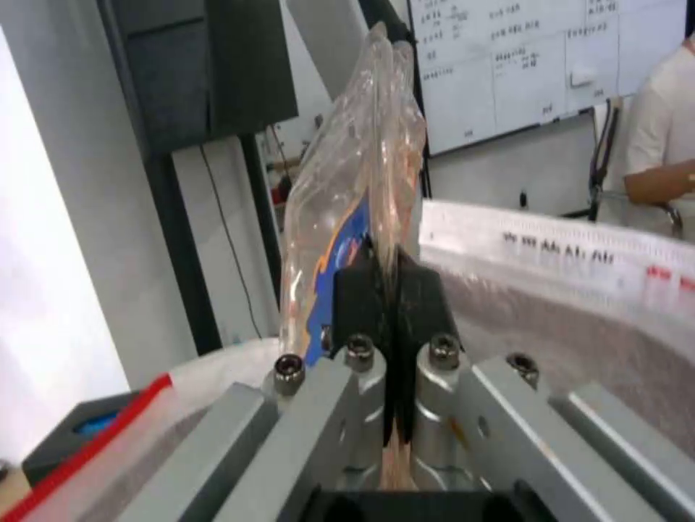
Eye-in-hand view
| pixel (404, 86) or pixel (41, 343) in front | Pixel (404, 86). |
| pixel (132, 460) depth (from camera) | 7.8 in. |
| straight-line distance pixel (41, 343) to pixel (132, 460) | 26.5 in. |
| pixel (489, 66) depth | 96.9 in. |
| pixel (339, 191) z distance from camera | 6.3 in. |
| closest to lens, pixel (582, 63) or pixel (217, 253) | Pixel (217, 253). |
